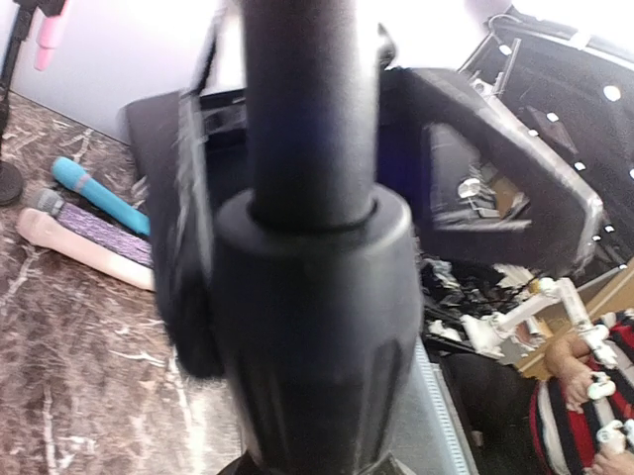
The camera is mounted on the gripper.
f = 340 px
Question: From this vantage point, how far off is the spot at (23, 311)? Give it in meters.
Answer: 0.305 meters.

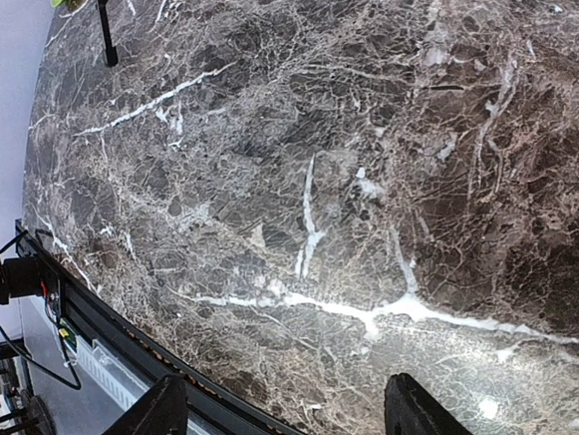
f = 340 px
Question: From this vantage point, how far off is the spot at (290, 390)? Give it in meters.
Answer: 0.208 meters.

